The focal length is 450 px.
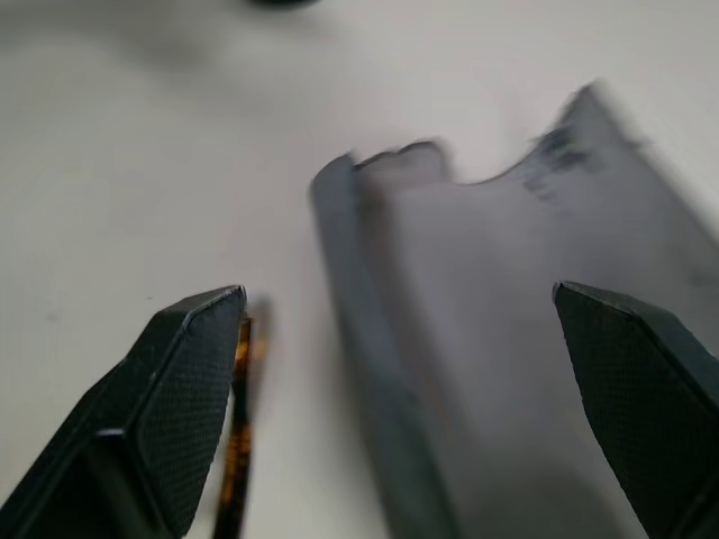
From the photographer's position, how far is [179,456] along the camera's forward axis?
0.07 meters

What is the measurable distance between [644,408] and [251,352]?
11.4cm

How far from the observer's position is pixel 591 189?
0.532ft

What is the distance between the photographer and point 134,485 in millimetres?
58

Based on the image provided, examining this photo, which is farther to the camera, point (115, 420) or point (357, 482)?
point (357, 482)

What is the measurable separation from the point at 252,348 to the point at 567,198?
13.0cm

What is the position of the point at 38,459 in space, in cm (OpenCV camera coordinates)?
(-3.9, 2.3, 5.4)

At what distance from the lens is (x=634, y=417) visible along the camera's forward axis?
71mm

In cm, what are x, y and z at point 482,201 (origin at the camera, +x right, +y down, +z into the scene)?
(5.3, -2.8, 18.2)

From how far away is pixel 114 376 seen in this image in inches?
2.43

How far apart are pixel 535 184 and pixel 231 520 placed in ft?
0.53

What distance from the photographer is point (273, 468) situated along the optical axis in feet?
0.42

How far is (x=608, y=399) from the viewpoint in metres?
0.08

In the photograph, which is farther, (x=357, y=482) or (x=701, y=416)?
(x=357, y=482)

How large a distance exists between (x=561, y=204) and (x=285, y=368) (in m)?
0.12

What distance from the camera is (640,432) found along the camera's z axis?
7.0cm

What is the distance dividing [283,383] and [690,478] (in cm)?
10.8

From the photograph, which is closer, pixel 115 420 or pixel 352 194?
pixel 115 420

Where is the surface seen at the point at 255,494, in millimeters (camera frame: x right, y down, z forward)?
(-28, 64, 125)

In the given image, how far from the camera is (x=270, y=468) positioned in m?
0.13
